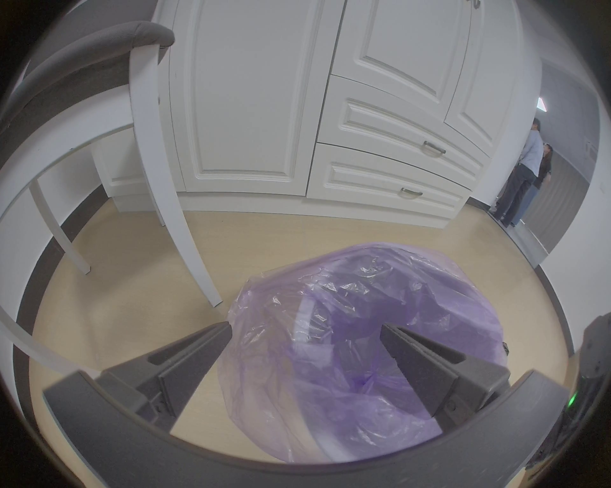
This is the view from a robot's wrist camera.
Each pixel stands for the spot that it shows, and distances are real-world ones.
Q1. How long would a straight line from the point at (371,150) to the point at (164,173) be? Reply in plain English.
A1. 501 millimeters or so.

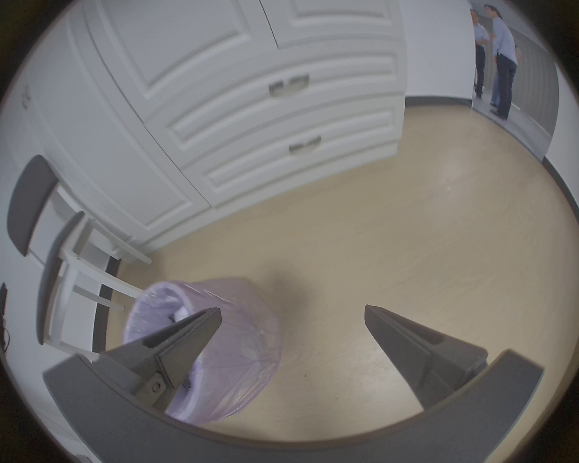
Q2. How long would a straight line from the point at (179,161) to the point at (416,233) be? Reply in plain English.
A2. 725 millimeters or so.

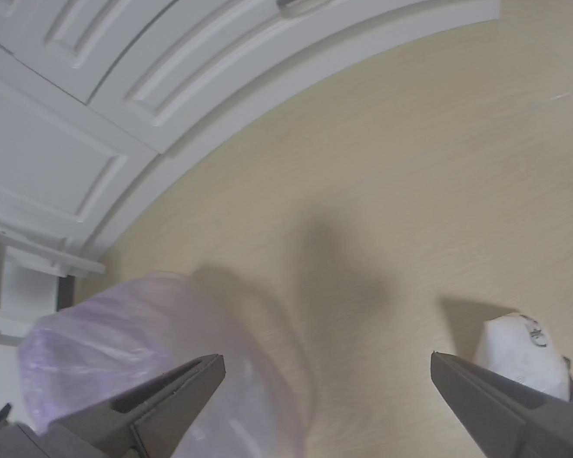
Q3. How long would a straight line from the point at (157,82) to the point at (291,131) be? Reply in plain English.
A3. 249 millimeters or so.

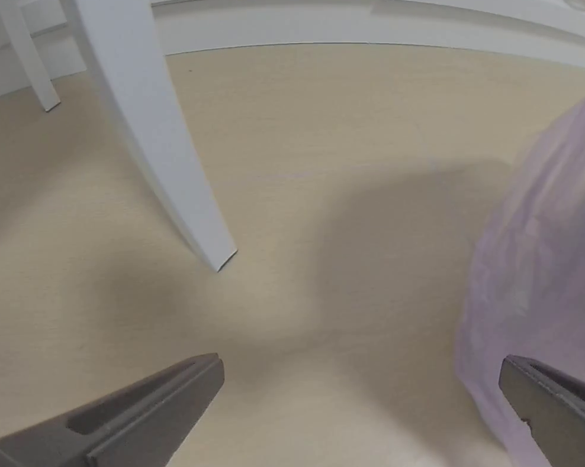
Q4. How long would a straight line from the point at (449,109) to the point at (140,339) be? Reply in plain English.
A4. 424 millimeters or so.

